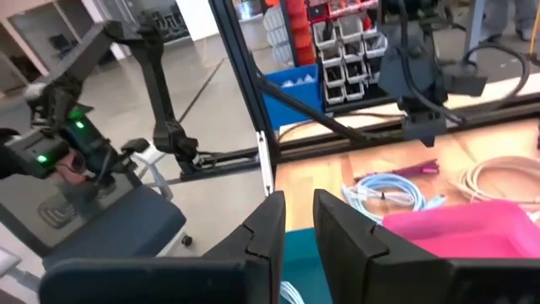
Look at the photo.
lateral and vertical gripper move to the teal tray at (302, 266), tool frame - 4.3 centimetres to the right, 29.4 centimetres down
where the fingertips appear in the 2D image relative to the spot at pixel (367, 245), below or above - above
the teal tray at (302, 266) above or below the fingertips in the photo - below
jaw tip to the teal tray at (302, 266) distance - 40.8 centimetres
